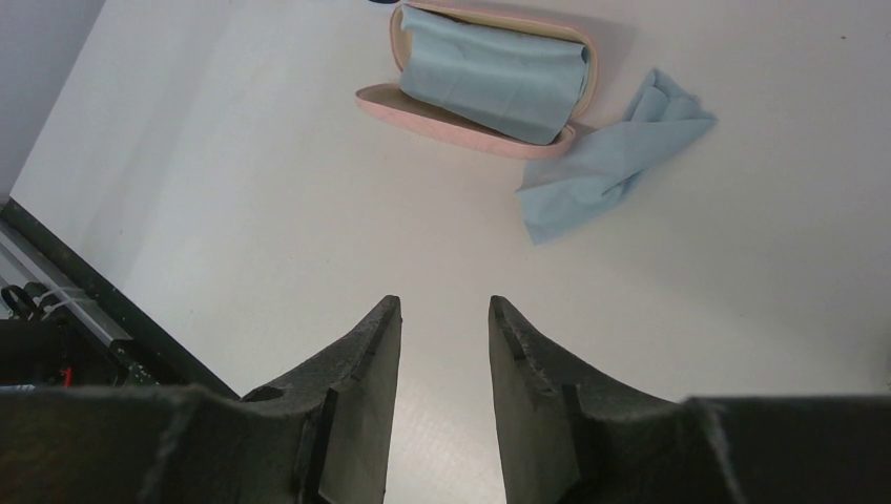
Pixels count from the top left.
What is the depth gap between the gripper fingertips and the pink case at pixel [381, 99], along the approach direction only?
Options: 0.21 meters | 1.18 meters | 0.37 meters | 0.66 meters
0.21 meters
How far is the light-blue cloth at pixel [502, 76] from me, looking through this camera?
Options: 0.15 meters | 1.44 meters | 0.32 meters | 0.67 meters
0.32 meters
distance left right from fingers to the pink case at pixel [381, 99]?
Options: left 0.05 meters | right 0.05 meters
left 0.05 meters
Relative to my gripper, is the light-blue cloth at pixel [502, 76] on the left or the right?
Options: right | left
right
